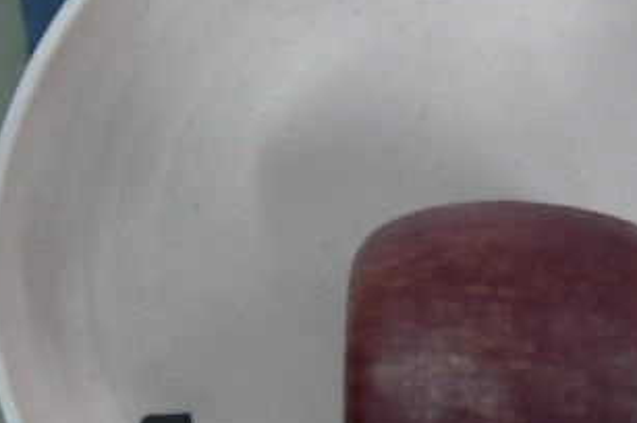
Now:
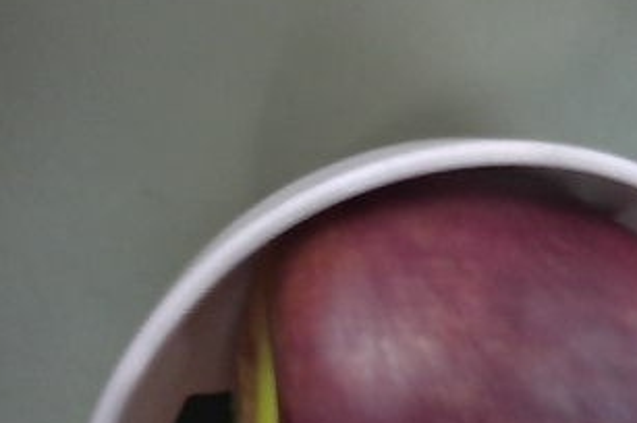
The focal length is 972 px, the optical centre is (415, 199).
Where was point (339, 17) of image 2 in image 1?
out of view
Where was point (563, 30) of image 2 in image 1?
out of view
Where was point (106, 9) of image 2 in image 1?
out of view
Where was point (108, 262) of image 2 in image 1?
out of view
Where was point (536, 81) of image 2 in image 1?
out of view
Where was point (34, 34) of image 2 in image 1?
out of view
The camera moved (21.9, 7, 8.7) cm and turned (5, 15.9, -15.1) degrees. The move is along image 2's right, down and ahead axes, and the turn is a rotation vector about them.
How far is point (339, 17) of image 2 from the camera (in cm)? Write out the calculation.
Match in image 1: out of view, so can't triangulate
Depth: about 17.7 cm
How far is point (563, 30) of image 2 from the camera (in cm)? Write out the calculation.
Match in image 1: out of view, so can't triangulate
Depth: about 18.7 cm
